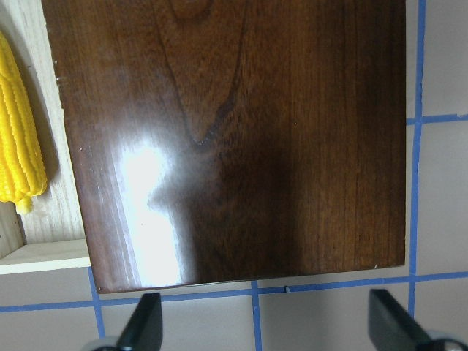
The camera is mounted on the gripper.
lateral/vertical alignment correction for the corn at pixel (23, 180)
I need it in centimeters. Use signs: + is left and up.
+26.1, +2.6
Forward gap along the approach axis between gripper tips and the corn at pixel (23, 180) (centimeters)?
23.5
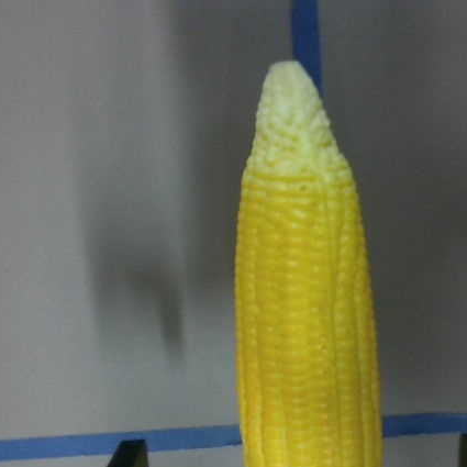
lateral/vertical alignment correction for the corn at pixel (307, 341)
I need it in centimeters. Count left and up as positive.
-0.2, +3.4
